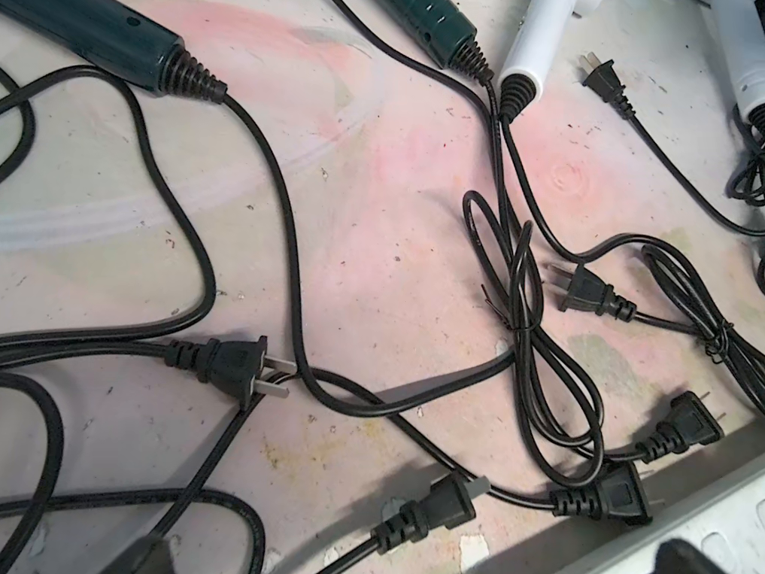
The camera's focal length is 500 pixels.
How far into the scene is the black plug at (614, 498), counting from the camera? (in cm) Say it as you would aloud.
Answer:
twenty-four centimetres
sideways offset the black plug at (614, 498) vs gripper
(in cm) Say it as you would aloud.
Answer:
right by nine centimetres
